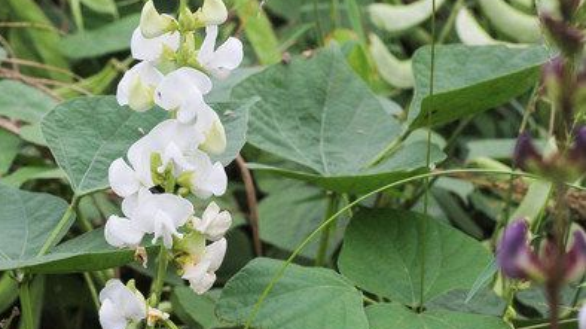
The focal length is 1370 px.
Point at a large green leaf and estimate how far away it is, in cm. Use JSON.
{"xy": [115, 136], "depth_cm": 67.8}
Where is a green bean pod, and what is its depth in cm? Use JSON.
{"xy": [409, 11], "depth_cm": 103.0}
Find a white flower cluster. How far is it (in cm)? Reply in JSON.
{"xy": [171, 139], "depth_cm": 51.9}
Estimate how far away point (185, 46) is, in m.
0.536
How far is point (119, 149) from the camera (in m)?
0.672
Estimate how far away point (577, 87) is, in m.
0.395
